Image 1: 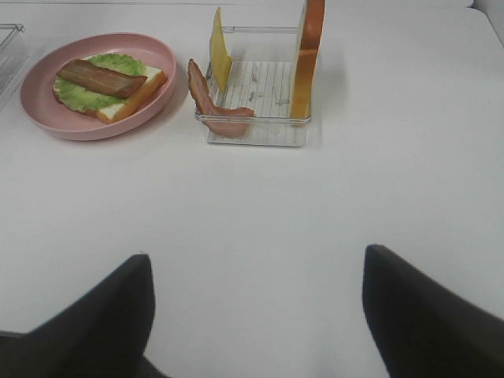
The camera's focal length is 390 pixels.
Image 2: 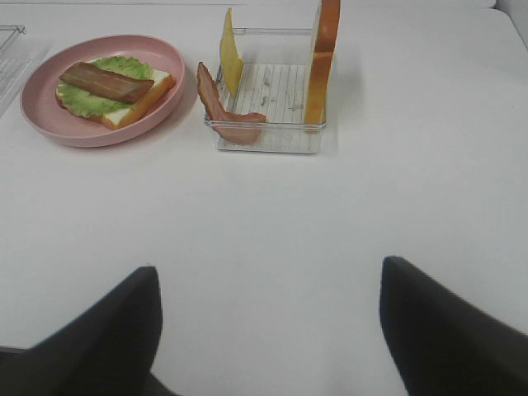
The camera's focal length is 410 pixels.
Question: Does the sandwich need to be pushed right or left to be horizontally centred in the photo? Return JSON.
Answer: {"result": "right"}

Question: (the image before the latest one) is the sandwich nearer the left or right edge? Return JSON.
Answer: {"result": "left"}

